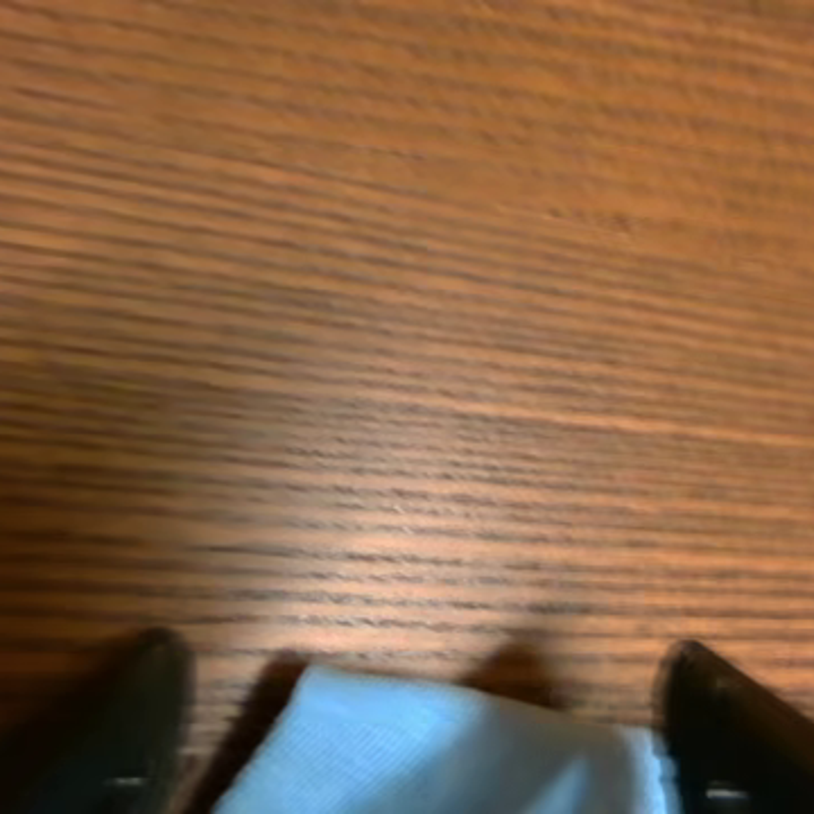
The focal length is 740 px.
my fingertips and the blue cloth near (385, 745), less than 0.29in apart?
no

